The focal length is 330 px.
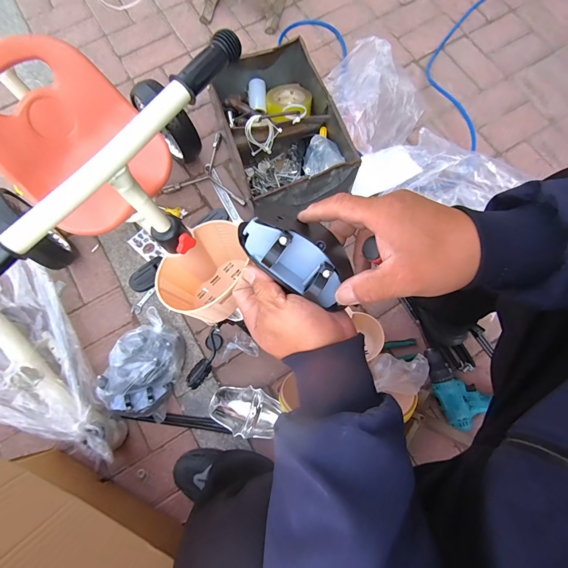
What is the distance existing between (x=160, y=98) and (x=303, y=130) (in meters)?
0.598

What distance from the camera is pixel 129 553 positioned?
16.68 inches

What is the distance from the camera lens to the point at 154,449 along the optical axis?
0.737 metres

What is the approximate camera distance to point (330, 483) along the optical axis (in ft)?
0.741

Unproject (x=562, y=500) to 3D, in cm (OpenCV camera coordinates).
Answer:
(16.3, 12.7, 19.2)

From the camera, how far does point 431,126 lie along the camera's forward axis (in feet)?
3.124

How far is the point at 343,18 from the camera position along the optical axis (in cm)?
101.2

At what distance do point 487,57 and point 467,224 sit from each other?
1.118 metres

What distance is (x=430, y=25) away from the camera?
1.059 m

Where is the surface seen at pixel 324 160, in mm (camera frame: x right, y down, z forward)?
(102, -306, 810)

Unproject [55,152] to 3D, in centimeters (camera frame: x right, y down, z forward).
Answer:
(-36.8, -21.2, 52.5)

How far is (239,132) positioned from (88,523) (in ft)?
2.575

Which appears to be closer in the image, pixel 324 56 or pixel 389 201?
pixel 389 201

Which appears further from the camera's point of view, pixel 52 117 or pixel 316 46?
pixel 316 46

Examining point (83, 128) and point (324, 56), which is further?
point (324, 56)

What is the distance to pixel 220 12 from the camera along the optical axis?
100.1 cm

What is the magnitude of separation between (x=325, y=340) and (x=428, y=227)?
0.118 m

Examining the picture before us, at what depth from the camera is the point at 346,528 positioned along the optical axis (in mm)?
217

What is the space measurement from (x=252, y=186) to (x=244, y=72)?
308 mm

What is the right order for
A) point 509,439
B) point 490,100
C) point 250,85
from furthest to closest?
point 490,100, point 250,85, point 509,439

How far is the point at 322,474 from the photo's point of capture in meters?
0.230

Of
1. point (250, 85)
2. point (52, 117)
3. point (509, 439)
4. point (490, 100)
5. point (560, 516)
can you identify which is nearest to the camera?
point (560, 516)

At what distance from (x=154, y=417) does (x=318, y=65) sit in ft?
3.506
